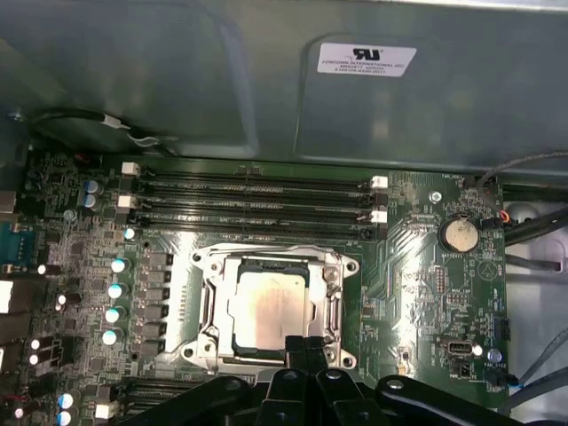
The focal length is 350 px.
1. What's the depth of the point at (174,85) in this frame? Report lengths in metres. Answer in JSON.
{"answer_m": 0.146}
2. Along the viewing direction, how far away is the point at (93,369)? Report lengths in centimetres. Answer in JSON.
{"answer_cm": 20.4}
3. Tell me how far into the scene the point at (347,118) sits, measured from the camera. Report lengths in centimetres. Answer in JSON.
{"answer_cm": 16.1}
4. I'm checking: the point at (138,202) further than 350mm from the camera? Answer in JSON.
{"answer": false}
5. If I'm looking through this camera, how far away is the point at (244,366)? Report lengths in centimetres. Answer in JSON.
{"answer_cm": 20.4}
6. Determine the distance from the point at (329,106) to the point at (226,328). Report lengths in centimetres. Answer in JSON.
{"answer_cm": 13.4}
